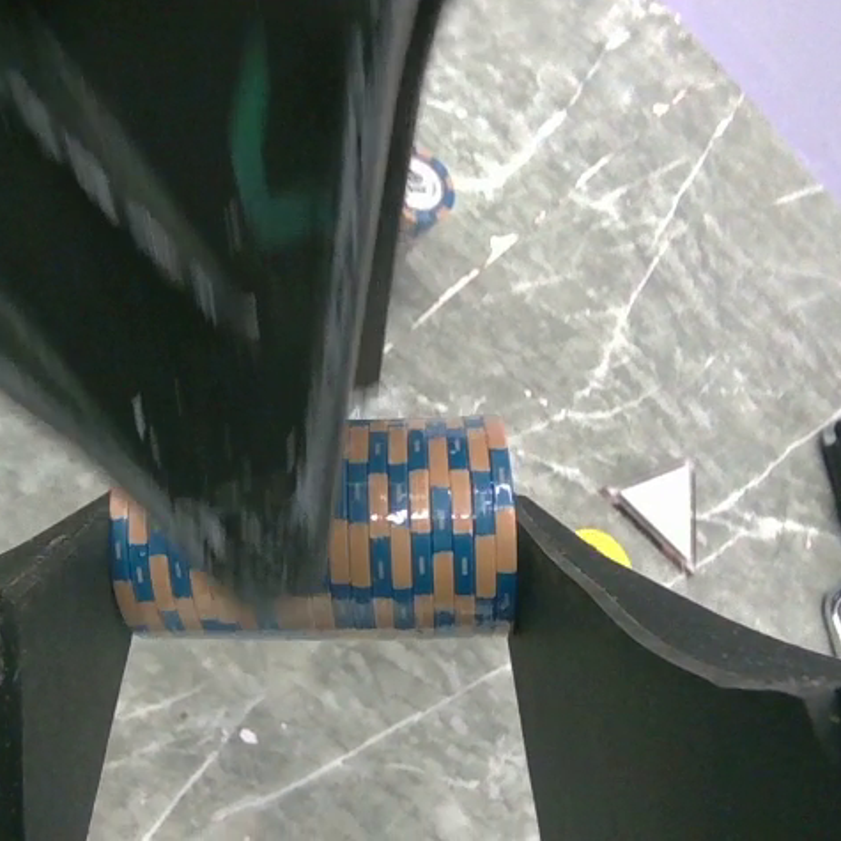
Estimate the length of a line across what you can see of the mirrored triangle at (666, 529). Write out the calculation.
True size ≈ 5.2 cm
Edges: (649, 478), (680, 569)
Apparent size = √((680 − 649)² + (569 − 478)²) = 96 px
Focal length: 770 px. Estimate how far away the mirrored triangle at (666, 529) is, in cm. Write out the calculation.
Depth = focal length × true size / apparent size = 770 × 5.2 / 96 = 41.7 cm
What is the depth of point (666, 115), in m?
0.54
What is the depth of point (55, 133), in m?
0.07
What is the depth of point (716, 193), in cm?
53.4
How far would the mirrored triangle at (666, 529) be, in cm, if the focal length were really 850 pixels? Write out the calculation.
Depth = focal length × true size / apparent size = 850 × 5.2 / 96 = 46.0 cm
